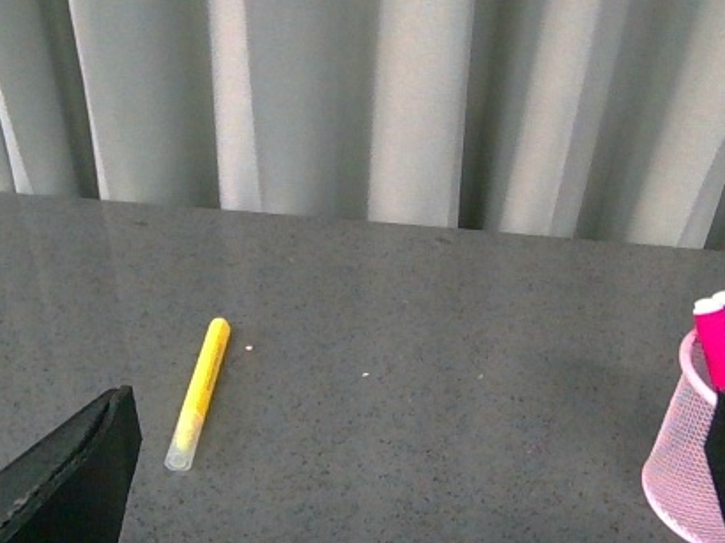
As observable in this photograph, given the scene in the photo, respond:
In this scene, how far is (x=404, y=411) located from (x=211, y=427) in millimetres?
124

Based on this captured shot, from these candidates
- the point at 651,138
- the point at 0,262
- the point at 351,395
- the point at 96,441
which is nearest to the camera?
the point at 96,441

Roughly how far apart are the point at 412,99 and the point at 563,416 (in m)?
0.30

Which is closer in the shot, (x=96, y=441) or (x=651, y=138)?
(x=96, y=441)

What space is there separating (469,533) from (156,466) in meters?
0.18

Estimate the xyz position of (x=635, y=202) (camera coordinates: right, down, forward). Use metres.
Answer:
(0.264, -0.067, 0.684)

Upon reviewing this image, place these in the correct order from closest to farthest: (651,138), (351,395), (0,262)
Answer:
1. (351,395)
2. (0,262)
3. (651,138)

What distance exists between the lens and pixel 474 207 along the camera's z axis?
27.61 inches

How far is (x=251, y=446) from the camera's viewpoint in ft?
1.40

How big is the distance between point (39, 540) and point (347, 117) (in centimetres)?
61.0

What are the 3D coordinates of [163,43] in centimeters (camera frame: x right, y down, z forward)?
(-17.7, -20.3, 62.3)

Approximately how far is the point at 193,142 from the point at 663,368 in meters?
0.47

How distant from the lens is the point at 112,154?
65.7 centimetres

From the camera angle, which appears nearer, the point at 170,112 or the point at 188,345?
the point at 188,345

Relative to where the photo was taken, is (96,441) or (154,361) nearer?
(96,441)

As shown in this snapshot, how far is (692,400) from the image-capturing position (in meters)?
0.36

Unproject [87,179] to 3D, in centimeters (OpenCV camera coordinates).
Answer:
(-28.2, -9.4, 71.8)

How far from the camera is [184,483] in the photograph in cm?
40.1

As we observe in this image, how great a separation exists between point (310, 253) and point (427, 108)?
0.533ft

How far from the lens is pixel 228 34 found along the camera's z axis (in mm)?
588

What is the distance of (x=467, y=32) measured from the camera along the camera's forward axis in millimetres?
573

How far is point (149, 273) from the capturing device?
0.59 m

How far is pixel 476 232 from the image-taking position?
680 mm
